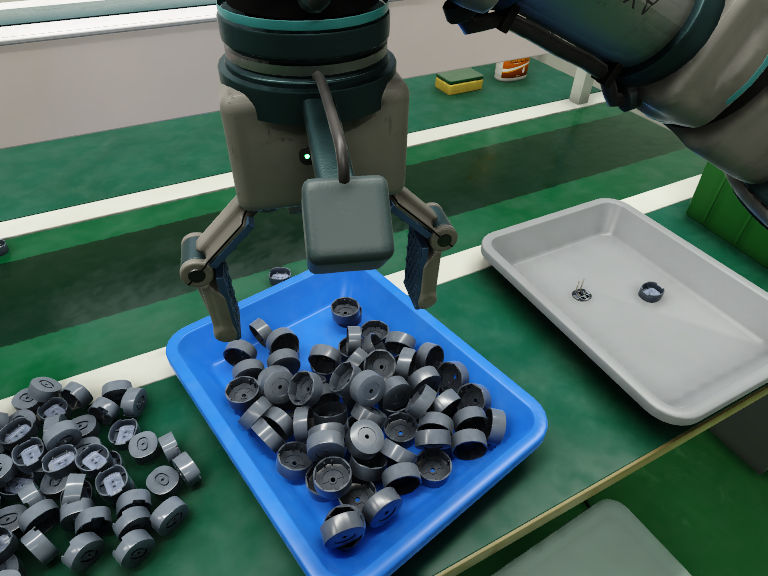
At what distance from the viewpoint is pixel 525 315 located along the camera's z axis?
2.157 ft

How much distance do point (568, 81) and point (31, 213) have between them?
115.8 centimetres

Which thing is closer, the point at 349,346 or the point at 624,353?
the point at 349,346

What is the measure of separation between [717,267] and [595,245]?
155 millimetres

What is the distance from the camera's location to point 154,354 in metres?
0.60

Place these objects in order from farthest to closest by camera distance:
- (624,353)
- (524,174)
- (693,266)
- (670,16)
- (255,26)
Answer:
(524,174)
(693,266)
(624,353)
(670,16)
(255,26)

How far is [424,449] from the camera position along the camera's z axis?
1.622 ft

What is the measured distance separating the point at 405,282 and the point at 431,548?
0.26 m

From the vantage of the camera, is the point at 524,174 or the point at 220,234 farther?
the point at 524,174

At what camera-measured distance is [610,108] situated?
45.59 inches

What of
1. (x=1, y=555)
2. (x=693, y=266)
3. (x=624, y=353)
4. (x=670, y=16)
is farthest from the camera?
(x=693, y=266)

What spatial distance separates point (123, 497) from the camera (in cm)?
44.4

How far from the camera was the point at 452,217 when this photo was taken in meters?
0.82

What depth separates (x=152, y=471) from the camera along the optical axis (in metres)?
0.48

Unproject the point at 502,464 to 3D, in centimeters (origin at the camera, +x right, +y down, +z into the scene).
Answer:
(10.3, 15.4, 45.7)

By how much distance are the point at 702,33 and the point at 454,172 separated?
0.73 meters

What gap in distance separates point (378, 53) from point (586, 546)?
0.77 metres

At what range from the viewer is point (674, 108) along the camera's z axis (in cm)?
23.4

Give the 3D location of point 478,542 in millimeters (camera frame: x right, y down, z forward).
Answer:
(81, 217, 448)

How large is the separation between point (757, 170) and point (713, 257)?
1.869 feet

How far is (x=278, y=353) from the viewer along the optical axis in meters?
0.56

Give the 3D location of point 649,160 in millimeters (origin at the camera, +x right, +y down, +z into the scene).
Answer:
(495, -238, 979)

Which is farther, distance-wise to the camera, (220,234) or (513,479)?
(513,479)
